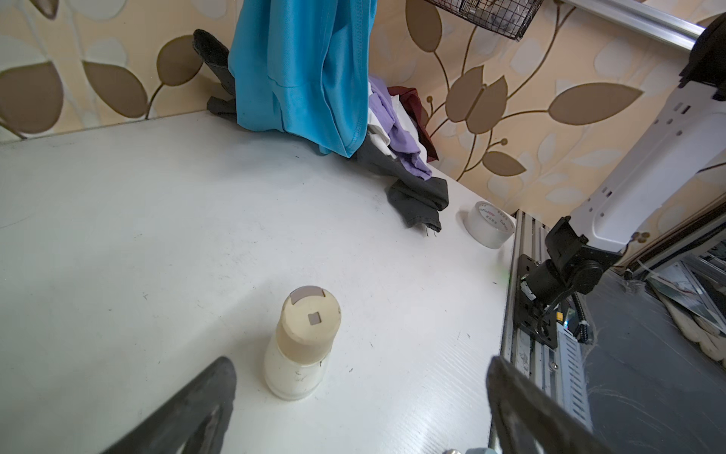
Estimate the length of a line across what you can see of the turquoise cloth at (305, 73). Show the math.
Real size ≈ 22.2 cm
Edges: (229, 67), (367, 78)
Size in the image = √((367 − 229)² + (78 − 67)²) = 138 px
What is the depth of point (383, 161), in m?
0.507
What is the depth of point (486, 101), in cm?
65.8
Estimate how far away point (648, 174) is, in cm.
31.1
